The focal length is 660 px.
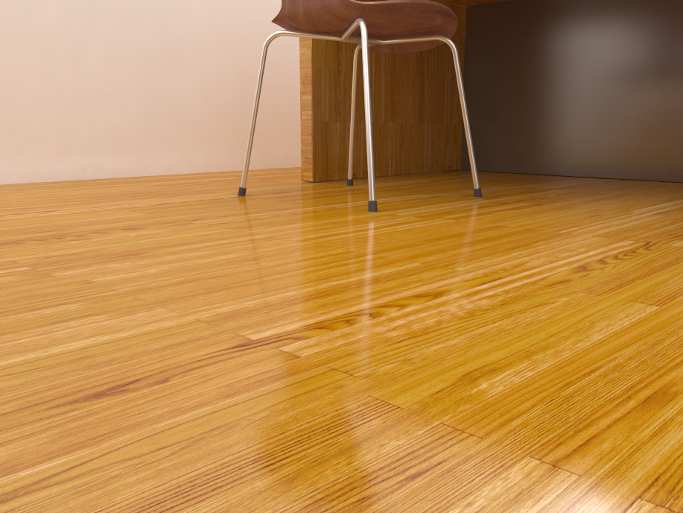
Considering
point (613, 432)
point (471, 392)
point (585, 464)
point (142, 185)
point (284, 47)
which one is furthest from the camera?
point (284, 47)

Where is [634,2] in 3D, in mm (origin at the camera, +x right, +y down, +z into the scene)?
(837, -723, 1879)

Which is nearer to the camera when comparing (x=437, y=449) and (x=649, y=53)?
(x=437, y=449)

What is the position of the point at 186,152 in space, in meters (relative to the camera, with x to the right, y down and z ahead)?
(-0.52, -0.35, 2.23)

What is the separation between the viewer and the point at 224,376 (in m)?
0.43

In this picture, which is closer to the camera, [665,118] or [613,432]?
[613,432]

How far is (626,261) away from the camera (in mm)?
786

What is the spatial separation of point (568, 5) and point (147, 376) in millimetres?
1974

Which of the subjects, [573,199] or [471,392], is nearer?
[471,392]

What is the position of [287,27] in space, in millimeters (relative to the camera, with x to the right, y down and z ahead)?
(-119, -501, 1452)

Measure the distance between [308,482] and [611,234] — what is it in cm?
81

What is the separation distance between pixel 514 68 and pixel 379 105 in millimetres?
501

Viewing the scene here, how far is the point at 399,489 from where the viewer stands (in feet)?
0.97

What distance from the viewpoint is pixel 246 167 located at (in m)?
1.51

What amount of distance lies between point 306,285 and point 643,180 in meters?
1.58

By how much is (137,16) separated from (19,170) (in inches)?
23.5

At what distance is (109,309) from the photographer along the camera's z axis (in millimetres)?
584

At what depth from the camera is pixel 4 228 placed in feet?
3.44

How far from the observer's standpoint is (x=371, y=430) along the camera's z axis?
0.35 m

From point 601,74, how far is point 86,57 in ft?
5.02

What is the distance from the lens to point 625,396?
395mm

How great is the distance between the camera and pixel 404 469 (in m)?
0.31

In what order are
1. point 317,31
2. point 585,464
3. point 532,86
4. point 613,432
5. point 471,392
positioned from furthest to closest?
point 532,86, point 317,31, point 471,392, point 613,432, point 585,464
